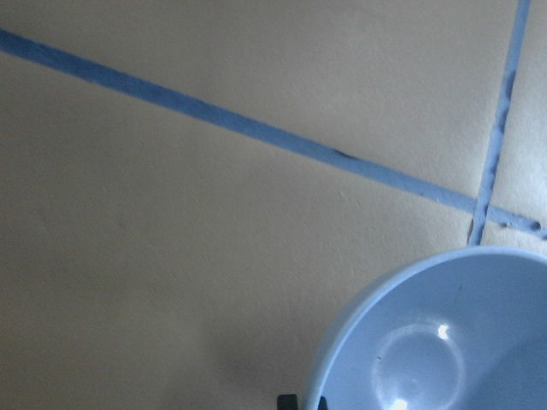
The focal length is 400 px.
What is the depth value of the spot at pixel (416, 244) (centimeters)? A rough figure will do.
25

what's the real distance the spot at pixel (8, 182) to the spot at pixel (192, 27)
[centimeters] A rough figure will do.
12

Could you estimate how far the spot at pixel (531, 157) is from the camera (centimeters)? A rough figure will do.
27

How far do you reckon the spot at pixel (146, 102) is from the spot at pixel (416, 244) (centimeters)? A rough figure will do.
18

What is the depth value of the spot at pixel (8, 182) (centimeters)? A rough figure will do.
19

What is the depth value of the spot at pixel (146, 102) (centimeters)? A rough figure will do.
21

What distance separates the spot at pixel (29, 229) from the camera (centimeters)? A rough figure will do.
19

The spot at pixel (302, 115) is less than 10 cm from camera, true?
no

